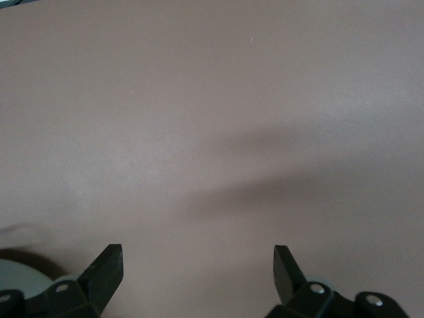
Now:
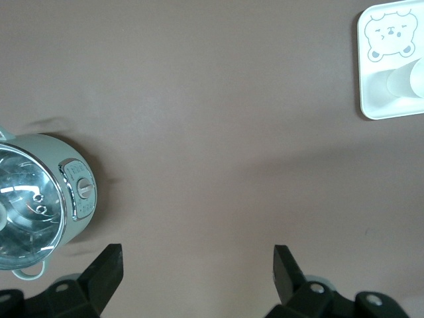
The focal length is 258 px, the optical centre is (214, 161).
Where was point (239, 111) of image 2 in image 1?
[310, 207]
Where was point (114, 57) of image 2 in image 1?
[119, 131]
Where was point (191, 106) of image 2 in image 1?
[237, 201]
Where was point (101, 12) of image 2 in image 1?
[99, 68]
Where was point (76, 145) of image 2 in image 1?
[53, 267]
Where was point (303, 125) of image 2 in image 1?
[407, 224]
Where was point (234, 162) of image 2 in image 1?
hidden
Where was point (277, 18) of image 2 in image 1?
[360, 72]
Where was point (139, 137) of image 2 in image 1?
[155, 251]
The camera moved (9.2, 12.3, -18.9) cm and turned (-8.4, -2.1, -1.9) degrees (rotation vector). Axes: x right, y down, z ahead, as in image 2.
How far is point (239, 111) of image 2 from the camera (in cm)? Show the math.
Same point in image 1: (310, 207)
Lens distortion: small
Corrected for the turn = (310, 207) rotated by (8.4, 2.1, 1.9) degrees = (318, 172)
Shift in x = 318 − 239 = 79 px
Pixels from centre = 318 − 214 = 104 px
Depth = (focal length × move right − pixels from centre × move ahead) ÷ shift = (258 × 9.2 − 104 × (-18.9)) ÷ 79 = (2373.6 − (-1965.6)) ÷ 79 = 4339.2 ÷ 79 = 54.9 cm
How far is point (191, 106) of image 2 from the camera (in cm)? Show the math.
Same point in image 1: (237, 201)
Lens distortion: small
Corrected for the turn = (237, 201) rotated by (8.4, 2.1, 1.9) degrees = (246, 164)
Shift in y = 164 − 106 = 58 px
Pixels from centre = 164 − 161 = 3 px
Depth = (focal length × move down − pixels from centre × move ahead) ÷ shift = (258 × 12.3 − 3 × (-18.9)) ÷ 58 = (3173.4 − (-56.7)) ÷ 58 = 3230.1 ÷ 58 = 55.7 cm
